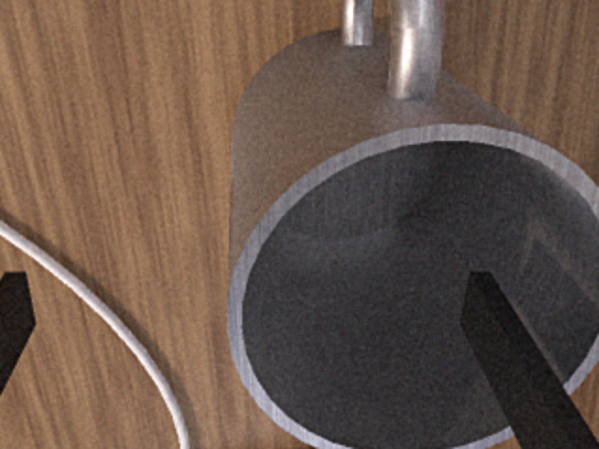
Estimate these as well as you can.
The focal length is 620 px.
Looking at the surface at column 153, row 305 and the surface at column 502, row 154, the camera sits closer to the surface at column 502, row 154.
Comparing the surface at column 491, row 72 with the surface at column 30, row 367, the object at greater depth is the surface at column 30, row 367.
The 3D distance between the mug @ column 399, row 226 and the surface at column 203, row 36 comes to 10 cm.
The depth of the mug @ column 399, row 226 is 24 cm.
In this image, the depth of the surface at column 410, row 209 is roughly 24 cm.
